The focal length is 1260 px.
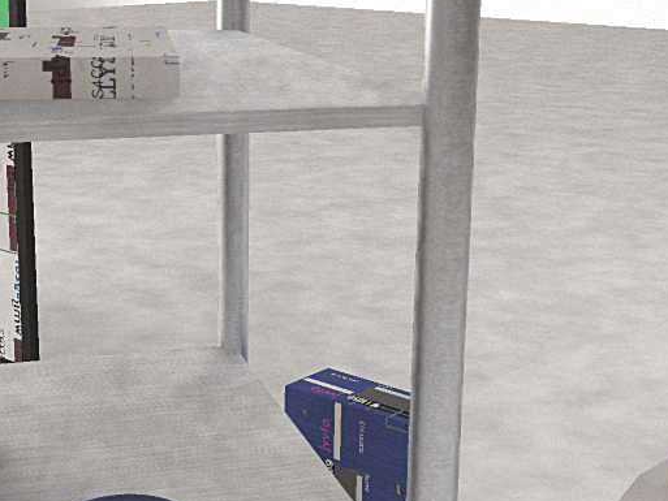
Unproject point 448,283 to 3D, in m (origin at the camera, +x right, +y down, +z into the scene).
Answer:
(0.039, 0.011, 0.435)

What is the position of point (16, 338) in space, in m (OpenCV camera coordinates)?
(-0.228, 0.064, 0.894)

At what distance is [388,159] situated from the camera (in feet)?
7.77

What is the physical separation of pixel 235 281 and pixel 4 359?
26.4cm

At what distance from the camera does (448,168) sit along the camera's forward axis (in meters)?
0.42

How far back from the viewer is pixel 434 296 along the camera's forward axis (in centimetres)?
43.7

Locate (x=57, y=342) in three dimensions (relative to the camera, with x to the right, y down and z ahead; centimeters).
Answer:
(-29.2, 9.8, 132.3)

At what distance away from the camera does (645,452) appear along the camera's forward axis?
1.09 meters

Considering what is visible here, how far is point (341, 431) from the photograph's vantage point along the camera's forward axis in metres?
0.74

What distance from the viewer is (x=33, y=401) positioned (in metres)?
0.65

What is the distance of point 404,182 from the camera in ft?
7.09

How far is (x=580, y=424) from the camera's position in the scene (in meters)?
1.15

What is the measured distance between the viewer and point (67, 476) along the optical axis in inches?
22.28
